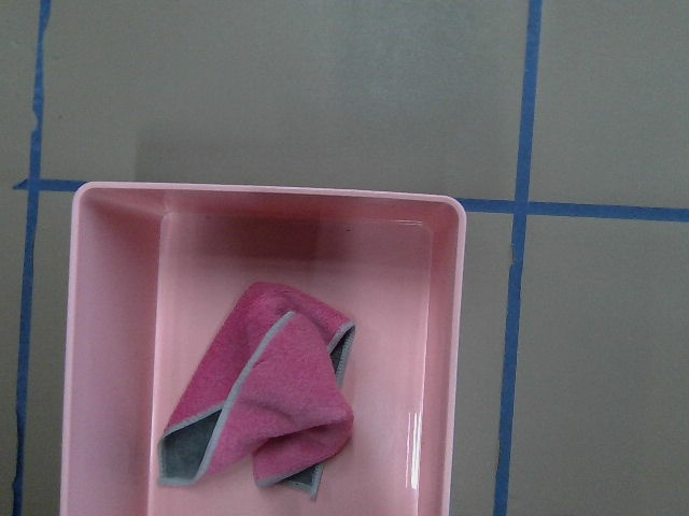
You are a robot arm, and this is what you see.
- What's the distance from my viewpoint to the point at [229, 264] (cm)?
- 40.8 cm
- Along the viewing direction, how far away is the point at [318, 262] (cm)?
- 40.4 cm
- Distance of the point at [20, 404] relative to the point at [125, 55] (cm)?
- 31.2 cm
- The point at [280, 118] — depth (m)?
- 0.407 m
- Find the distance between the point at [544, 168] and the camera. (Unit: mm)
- 390 mm
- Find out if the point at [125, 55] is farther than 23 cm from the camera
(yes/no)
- yes
